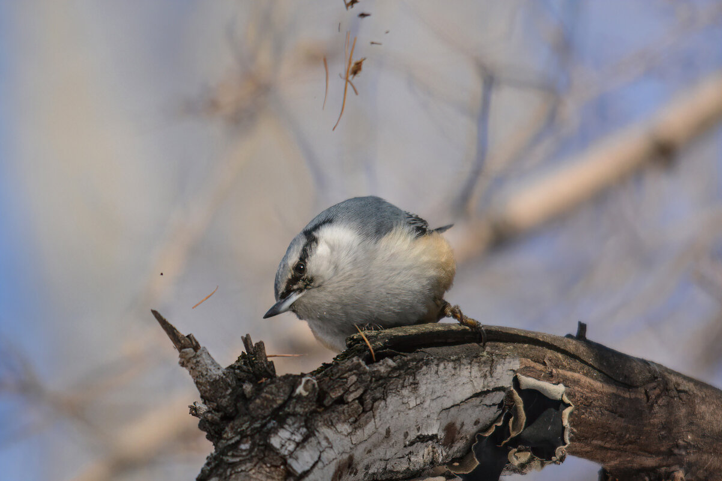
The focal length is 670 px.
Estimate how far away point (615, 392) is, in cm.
24.4
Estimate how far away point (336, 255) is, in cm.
27.4
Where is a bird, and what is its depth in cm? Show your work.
Position in the image: (364, 271)
Opposite edges: (274, 287), (453, 255)
Span in the image = √((453 − 274)² + (287 − 255)²) = 182 px
Actual span ≈ 7.4 cm
Distance from the camera = focal length × actual span / span in the image = 670 × 7.4 / 182 = 27.2 cm
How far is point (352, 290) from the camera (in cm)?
26.6
